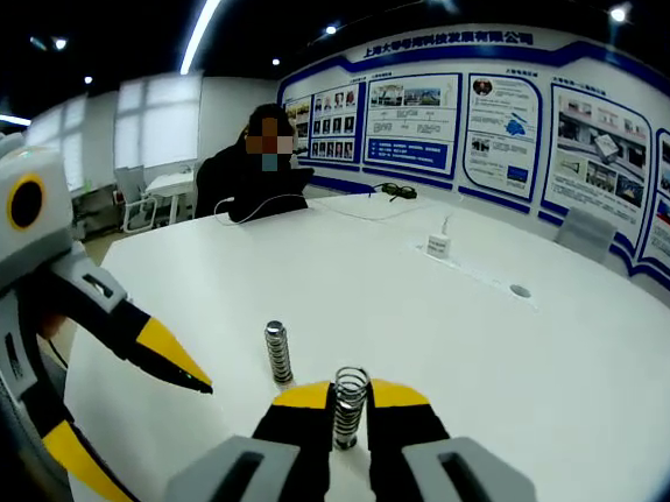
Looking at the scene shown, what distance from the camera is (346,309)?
273mm

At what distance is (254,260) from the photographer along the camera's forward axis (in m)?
0.383

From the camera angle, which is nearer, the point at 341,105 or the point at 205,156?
the point at 341,105

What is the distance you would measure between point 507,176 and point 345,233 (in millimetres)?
1848

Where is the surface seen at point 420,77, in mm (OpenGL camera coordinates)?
(817, 1786, -1920)

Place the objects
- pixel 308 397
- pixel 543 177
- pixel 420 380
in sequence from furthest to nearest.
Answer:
pixel 543 177
pixel 420 380
pixel 308 397

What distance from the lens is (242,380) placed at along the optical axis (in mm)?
171

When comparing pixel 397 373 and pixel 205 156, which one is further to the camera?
pixel 205 156

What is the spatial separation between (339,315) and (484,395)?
6.77 inches

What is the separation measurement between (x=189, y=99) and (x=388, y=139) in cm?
362.4

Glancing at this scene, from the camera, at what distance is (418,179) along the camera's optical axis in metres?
2.321

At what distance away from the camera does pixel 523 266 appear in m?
0.411

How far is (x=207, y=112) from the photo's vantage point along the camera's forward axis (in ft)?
11.534

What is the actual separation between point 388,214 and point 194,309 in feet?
1.862

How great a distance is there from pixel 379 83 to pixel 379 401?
3.047m

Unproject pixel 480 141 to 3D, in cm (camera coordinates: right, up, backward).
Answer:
(122.9, 97.2, -169.0)

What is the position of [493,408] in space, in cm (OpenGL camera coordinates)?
(12.9, -12.9, -13.9)

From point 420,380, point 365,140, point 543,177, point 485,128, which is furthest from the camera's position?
point 365,140

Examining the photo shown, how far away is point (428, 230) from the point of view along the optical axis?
58.0 cm

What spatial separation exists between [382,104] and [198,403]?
2.933 metres

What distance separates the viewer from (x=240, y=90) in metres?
3.693

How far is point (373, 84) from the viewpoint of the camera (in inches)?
93.85

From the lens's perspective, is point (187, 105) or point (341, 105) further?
point (187, 105)
